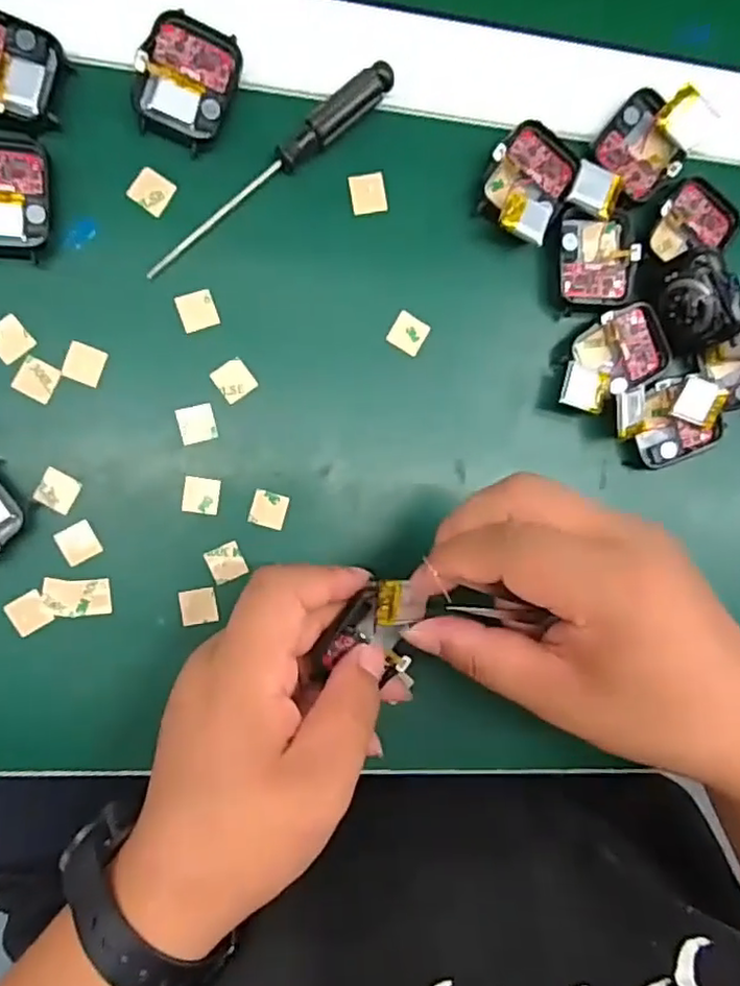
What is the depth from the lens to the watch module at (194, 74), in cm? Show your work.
Opposite edges: (198, 21), (144, 131)
True size parallel to the image plane ≈ 5.0 cm
Size in the image = sqrt((198 - 144)^2 + (131 - 21)^2) = 123 px
Focal length ≈ 680 px
Distance from the camera = focal length * true size / size in the image = 680 * 5.0 / 123 = 27.6 cm
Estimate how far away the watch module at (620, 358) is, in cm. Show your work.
Opposite edges: (557, 399), (663, 333)
True size parallel to the image plane ≈ 5.7 cm
Size in the image = sqrt((663 - 557)^2 + (399 - 333)^2) = 125 px
Distance from the camera = focal length * true size / size in the image = 680 * 5.7 / 125 = 31.0 cm
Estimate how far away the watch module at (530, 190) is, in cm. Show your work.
Opposite edges: (552, 132), (502, 229)
True size parallel to the image plane ≈ 4.9 cm
Size in the image = sqrt((552 - 502)^2 + (229 - 132)^2) = 109 px
Distance from the camera = focal length * true size / size in the image = 680 * 4.9 / 109 = 30.6 cm
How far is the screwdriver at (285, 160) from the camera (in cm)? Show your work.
Opposite edges: (146, 277), (391, 67)
True size parallel to the image plane ≈ 13.6 cm
Size in the image = sqrt((391 - 146)^2 + (277 - 67)^2) = 323 px
Distance from the camera = focal length * true size / size in the image = 680 * 13.6 / 323 = 28.6 cm
